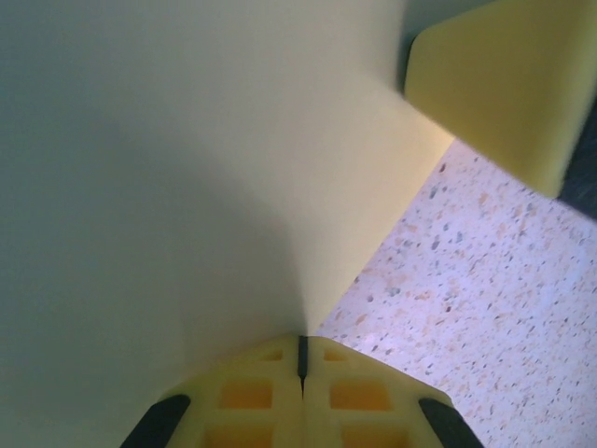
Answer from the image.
From where this photo was taken, how far away is point (80, 245)? In centimeters, please. Digits only. -> 6.3
From where this photo was taken, how far away is point (178, 426)? In centimeters, please. Digits only. -> 5.6
From where this photo was taken, how far away is point (333, 40)? In centimeters, please. Digits only. -> 7.1
From where this photo was taken, how far away is point (410, 327)? In centimeters, please. Digits only. -> 11.4
From where this photo was taken, how far away is point (94, 21)? In centimeters, please. Digits only. -> 5.5
From where this photo was taken, how far away is point (20, 421)? In centimeters, please. Digits only. -> 7.0
What's the z-distance of point (233, 361) from the camera? In centimeters, please. Digits only. -> 7.6
